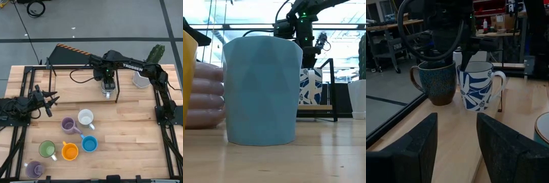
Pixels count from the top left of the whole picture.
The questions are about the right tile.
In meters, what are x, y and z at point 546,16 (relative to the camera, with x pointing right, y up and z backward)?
(0.287, 0.244, -0.557)

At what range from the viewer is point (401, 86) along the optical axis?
9.297 feet

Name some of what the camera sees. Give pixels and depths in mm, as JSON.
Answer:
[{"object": "dark speckled mug", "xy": [435, 83], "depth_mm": 407}]

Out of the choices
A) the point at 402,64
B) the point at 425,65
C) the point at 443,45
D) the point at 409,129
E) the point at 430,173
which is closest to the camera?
the point at 430,173

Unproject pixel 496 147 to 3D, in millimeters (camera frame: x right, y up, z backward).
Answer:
(18, -26, -78)

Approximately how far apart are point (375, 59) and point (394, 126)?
141.68 inches

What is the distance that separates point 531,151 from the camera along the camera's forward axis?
0.061 meters

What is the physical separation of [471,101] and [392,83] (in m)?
2.916

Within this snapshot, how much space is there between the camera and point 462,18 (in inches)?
12.60

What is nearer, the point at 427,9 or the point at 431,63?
the point at 427,9

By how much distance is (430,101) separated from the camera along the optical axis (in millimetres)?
493

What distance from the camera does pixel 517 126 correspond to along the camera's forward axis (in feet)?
1.412

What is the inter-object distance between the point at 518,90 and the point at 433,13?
0.423 m

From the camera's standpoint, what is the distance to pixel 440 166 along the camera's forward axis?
0.910 ft

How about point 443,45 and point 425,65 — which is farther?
point 425,65

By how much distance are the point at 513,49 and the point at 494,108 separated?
2764 mm

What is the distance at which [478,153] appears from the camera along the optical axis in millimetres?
302

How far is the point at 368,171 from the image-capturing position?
1.30 inches
